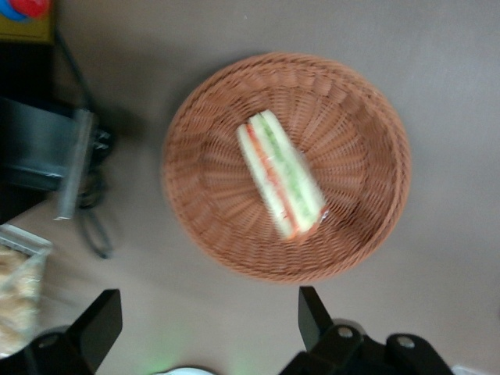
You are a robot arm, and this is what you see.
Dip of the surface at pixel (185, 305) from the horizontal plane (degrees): 0
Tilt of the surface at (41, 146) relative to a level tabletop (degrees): 17
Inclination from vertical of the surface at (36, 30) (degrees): 8
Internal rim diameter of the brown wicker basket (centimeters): 27.4
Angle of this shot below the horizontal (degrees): 66
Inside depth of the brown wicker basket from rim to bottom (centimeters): 4.0
